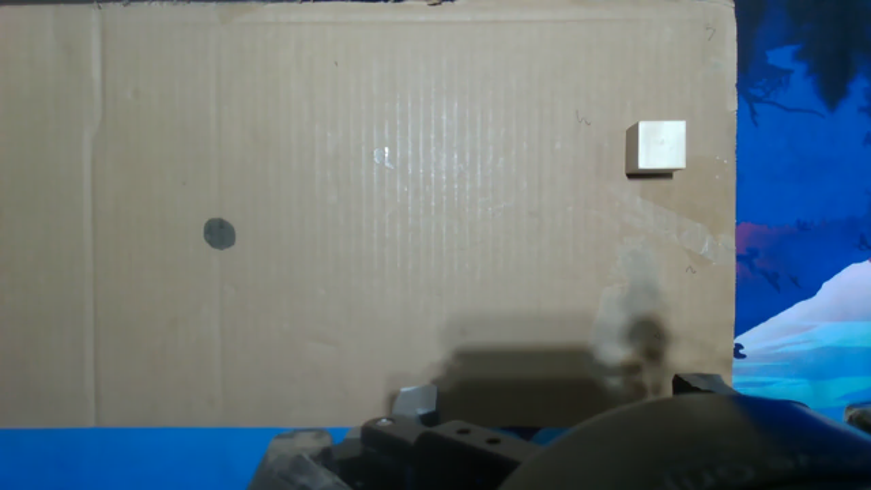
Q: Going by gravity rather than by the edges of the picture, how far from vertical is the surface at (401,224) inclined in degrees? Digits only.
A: 90
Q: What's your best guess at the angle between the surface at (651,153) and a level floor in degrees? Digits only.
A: 4
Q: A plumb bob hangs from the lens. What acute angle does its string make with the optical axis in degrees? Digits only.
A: 1
